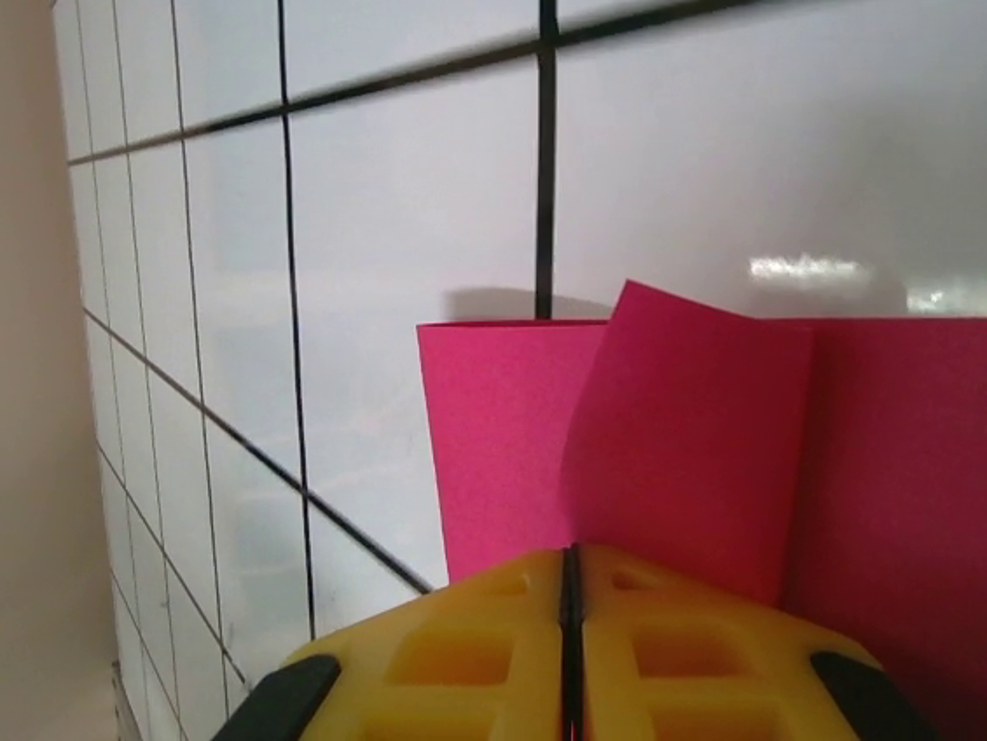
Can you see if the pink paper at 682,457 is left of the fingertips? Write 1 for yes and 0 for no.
0
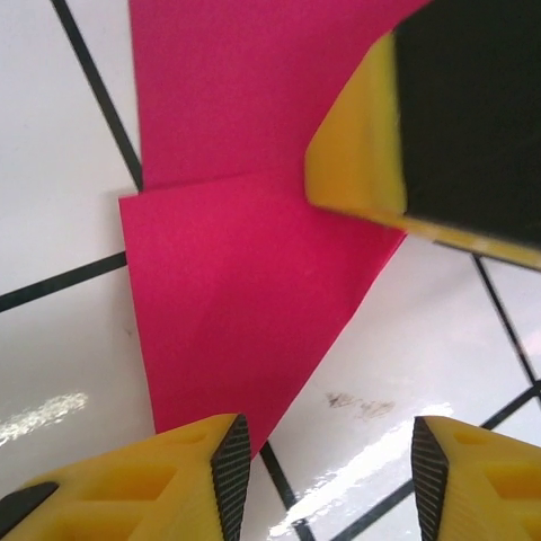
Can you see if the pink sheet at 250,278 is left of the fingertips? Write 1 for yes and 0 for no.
1
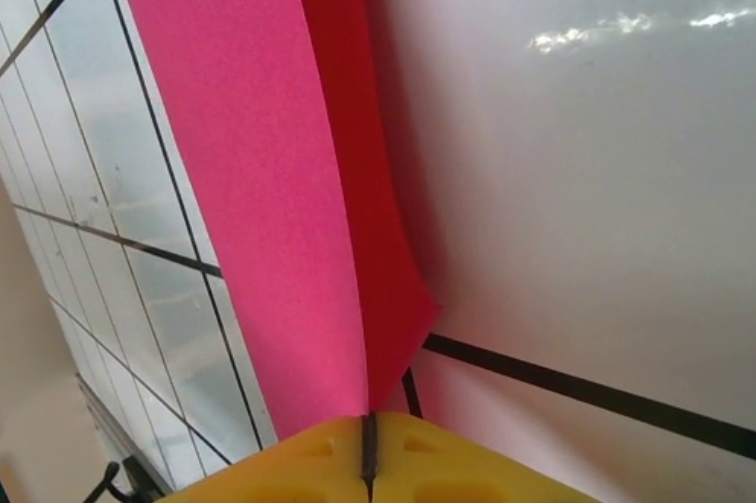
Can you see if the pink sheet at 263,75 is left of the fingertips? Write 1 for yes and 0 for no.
1
